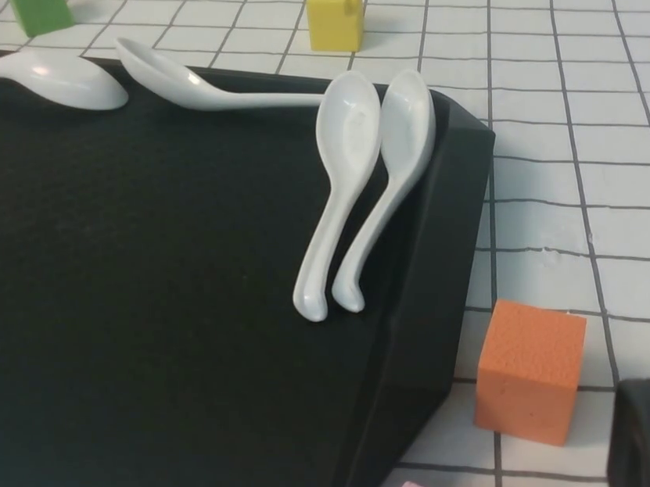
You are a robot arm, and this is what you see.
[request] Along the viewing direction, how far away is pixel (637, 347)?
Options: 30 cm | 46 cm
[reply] 30 cm
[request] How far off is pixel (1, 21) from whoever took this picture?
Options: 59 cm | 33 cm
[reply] 59 cm
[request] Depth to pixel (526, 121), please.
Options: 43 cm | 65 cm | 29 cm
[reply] 43 cm
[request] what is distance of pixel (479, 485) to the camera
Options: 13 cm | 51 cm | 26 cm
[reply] 26 cm
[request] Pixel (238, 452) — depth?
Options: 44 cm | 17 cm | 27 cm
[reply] 27 cm
